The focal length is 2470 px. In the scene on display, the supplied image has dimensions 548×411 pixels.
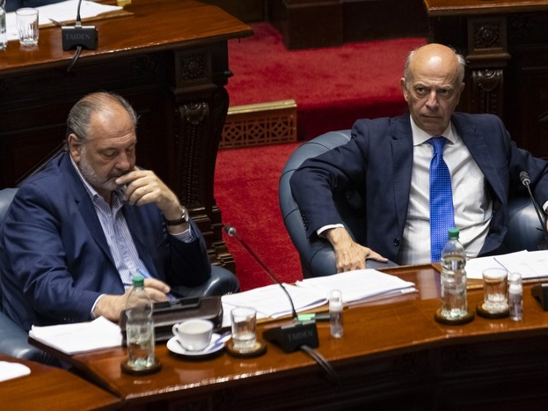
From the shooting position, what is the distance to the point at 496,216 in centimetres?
775

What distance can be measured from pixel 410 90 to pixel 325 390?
6.20 ft

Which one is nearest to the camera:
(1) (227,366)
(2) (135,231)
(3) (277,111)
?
(1) (227,366)

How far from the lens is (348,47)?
1442 cm

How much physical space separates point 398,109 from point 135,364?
7631mm

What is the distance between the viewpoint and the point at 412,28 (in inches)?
578

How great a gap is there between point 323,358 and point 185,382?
373mm

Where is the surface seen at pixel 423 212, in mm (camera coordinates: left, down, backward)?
(-465, 22, -7690)

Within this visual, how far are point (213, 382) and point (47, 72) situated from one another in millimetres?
3718

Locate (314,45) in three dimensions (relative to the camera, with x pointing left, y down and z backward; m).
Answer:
(-0.23, -0.92, -14.27)

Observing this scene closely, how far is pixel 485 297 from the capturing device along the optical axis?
20.2 ft

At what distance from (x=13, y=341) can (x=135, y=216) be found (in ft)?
3.25

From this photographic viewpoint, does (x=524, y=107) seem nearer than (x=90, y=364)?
No

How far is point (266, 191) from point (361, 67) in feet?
8.74

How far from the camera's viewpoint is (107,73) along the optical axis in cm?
926

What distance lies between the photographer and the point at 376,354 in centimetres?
573

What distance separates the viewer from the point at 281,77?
13531 mm

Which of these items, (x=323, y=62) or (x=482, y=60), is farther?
(x=323, y=62)

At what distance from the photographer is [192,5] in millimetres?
10087

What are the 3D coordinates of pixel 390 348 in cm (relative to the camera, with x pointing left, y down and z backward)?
(-27, 33, -576)

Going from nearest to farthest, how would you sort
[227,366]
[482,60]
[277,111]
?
[227,366] → [482,60] → [277,111]

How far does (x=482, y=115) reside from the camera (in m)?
7.95

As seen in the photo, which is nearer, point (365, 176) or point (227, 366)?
point (227, 366)
